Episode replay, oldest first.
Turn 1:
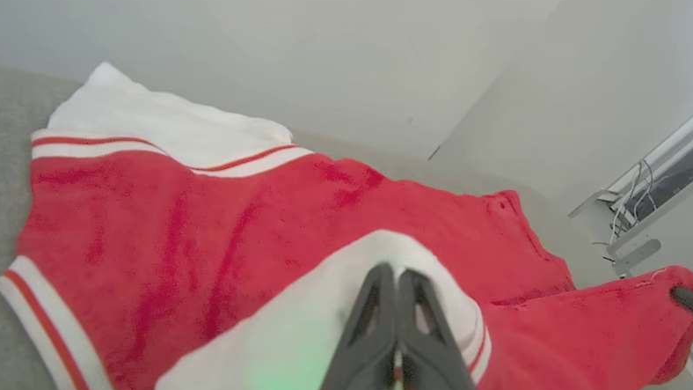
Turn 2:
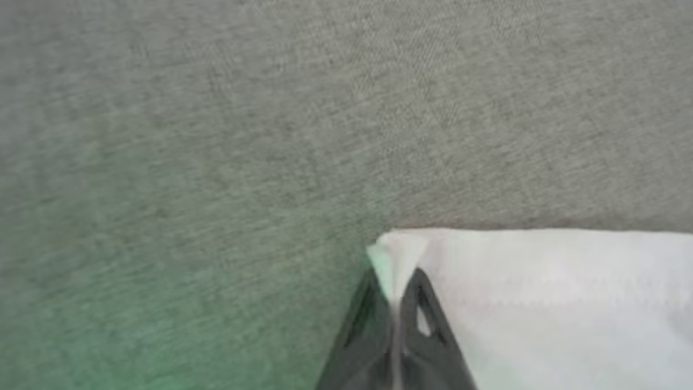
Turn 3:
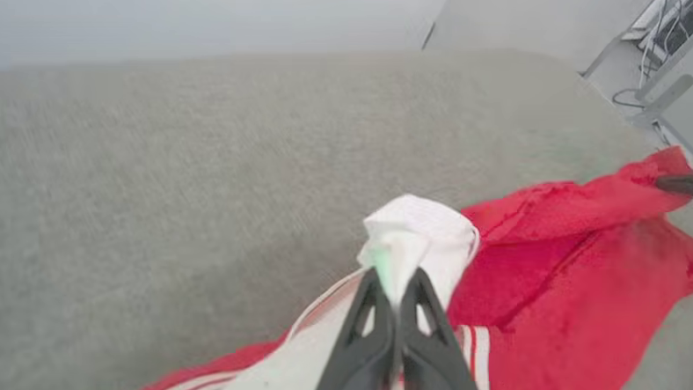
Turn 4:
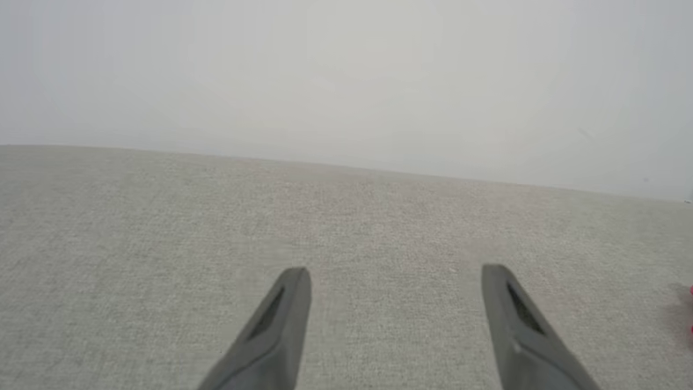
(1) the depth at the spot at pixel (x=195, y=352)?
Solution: About 22.0 centimeters.
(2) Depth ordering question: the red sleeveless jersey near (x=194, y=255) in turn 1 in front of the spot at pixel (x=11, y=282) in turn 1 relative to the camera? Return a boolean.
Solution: False
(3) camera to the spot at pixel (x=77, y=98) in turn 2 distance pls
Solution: About 11.3 centimeters.
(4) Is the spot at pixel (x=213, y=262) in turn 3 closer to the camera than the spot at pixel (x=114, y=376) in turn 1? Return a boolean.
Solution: False
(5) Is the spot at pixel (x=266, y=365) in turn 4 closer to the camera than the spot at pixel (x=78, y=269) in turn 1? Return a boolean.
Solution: True
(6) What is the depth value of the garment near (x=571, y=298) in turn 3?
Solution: About 29.4 centimeters.
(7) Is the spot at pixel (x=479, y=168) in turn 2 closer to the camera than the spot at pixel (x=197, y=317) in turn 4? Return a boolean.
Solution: True
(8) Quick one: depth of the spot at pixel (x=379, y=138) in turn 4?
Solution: About 58.6 centimeters.
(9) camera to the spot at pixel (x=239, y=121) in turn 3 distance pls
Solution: About 32.2 centimeters.
